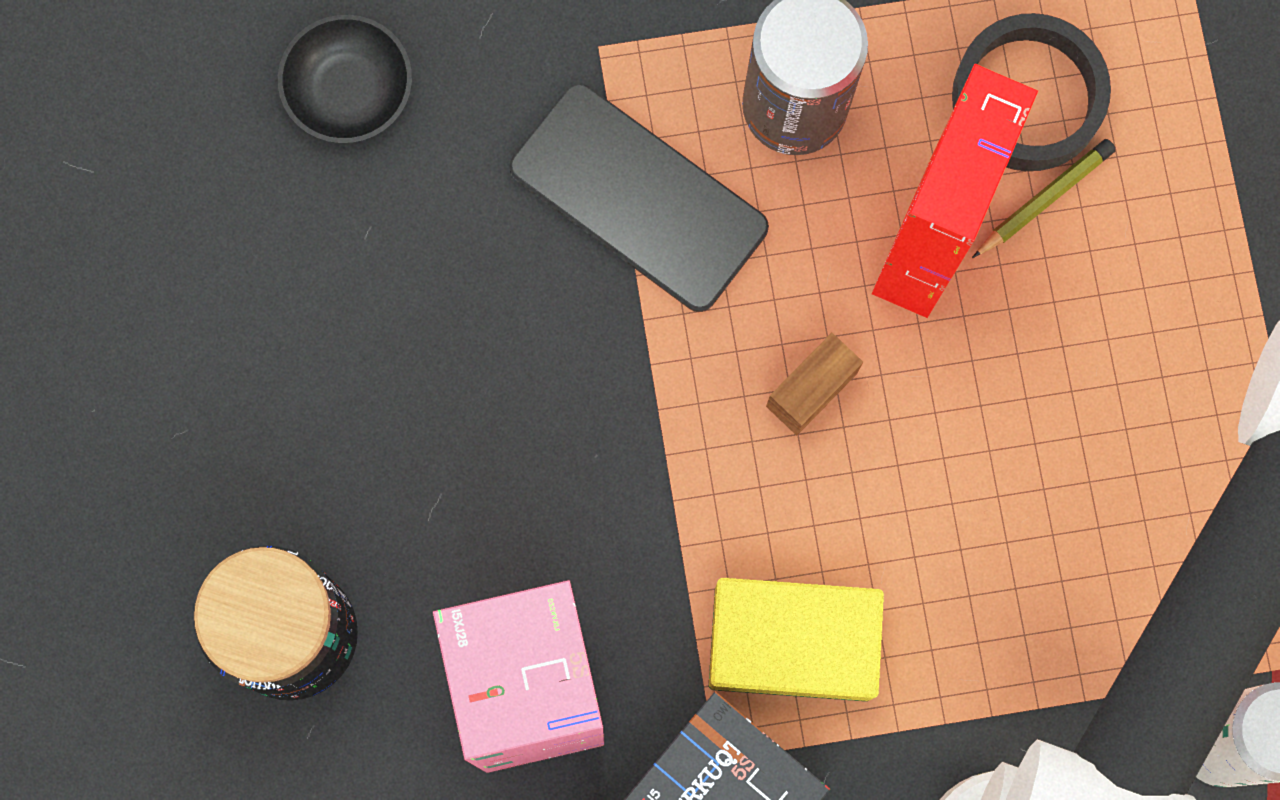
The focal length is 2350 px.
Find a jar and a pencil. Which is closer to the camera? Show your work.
Jar: pixel (275, 623), depth ≈ 127.6 cm
Pencil: pixel (1048, 195), depth ≈ 144.8 cm
Compare the depths: 127.6 < 144.8
Closer to the camera: jar
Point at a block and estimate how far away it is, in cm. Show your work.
Location: (814, 383)
Opposite edges: (779, 419), (848, 348)
Apparent span = √((848 - 779)² + (419 - 348)²) = 99 px
True span ≈ 5.9 cm
Distance from the camera = focal length × true span / apparent span = 2350 × 5.9 / 99 = 140.1 cm
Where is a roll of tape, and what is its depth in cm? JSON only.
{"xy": [1075, 52], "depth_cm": 146.1}
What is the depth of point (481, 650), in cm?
118.6
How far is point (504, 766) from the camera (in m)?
1.361
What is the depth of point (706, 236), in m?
1.443
